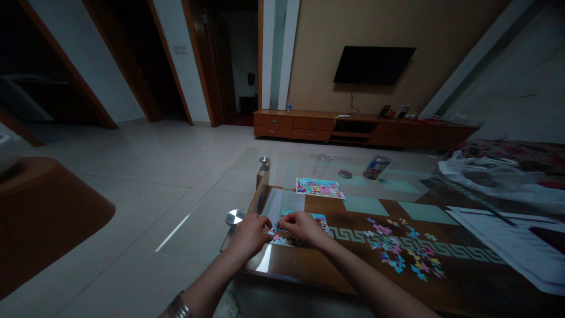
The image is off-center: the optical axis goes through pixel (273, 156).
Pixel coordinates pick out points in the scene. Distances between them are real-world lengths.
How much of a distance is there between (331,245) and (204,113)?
8.144 ft

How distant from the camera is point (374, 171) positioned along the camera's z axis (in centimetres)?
53.4

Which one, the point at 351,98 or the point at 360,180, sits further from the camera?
the point at 351,98

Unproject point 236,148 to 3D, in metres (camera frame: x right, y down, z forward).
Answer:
(-0.439, -0.131, 1.627)

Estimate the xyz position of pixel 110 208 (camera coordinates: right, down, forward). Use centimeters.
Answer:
(-97.9, 40.8, 82.7)

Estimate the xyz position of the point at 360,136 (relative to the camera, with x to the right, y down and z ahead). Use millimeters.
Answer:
(1084, -337, 1715)

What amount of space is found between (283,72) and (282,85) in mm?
162

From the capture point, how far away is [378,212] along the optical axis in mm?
410

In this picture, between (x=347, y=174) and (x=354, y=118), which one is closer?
(x=347, y=174)

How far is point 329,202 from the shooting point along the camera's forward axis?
85.7cm

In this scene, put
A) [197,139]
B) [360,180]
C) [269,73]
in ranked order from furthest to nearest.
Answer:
1. [197,139]
2. [269,73]
3. [360,180]

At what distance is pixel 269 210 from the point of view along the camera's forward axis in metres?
0.706

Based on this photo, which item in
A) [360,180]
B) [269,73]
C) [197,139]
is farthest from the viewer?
[197,139]

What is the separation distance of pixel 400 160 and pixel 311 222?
2080 millimetres

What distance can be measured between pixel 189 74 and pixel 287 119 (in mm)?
1483

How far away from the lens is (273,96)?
176.6 centimetres

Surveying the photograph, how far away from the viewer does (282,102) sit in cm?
178.4

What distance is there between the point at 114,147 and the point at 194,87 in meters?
1.358

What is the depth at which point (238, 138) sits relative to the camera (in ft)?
6.338

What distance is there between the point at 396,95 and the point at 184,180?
2537 mm

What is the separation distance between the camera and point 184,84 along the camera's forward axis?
1.864 metres

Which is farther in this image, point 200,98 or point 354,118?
point 200,98

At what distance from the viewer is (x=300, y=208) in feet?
2.454
